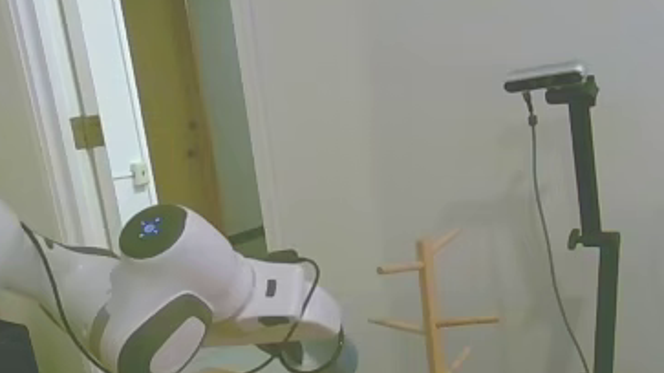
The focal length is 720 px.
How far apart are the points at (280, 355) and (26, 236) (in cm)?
36.6
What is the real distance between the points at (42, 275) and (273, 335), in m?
0.269
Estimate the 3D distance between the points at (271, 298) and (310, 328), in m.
0.074
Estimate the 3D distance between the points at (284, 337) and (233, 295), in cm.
12.6
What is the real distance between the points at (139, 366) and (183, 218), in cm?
14.9
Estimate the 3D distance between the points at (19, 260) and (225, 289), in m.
0.199
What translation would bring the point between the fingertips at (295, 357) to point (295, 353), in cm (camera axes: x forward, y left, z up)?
-3.2, -0.1, 0.8
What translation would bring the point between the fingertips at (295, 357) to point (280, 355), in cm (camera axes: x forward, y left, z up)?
-3.5, 1.8, 0.6
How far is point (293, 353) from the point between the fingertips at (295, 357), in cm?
4.2
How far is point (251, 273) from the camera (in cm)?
77.4
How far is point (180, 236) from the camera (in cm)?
67.0
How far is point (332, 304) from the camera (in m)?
0.831
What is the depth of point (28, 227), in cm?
67.8
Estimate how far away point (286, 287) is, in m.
0.778
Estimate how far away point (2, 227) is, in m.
0.543
